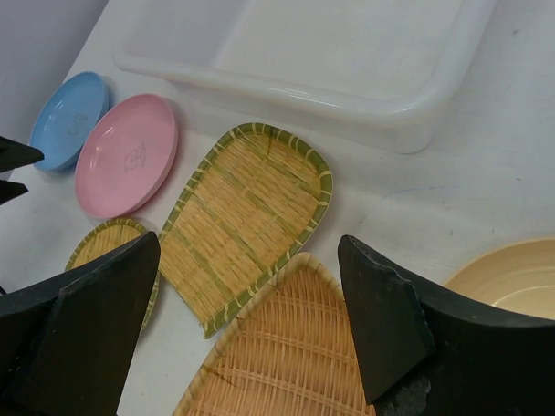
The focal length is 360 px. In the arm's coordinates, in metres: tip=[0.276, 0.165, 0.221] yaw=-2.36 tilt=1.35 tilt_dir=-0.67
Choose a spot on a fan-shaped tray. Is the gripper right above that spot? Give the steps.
Fan-shaped tray: at (286, 352)
Going straight down, the gripper lands at: (365, 307)
Error right in the image ≈ -0.071 m
Error up in the image ≈ -0.036 m
Image right, in the arm's axes = (cos(yaw), sin(yaw)) = (cos(-2.36), sin(-2.36)) = (-0.710, -0.704)
Image up, in the arm's axes = (-sin(yaw), cos(yaw)) = (0.704, -0.710)
Move = error right × image right + error up × image up = -0.071 × (-0.710, -0.704) + (-0.036) × (0.704, -0.710) = (0.025, 0.076) m
Goal = tip + move = (0.276, 0.165) + (0.025, 0.076) = (0.301, 0.241) m
Length of the move = √(0.025² + 0.076²) = 0.080 m
Lined up (within 0.02 m)? 0.080 ≥ 0.02, so no
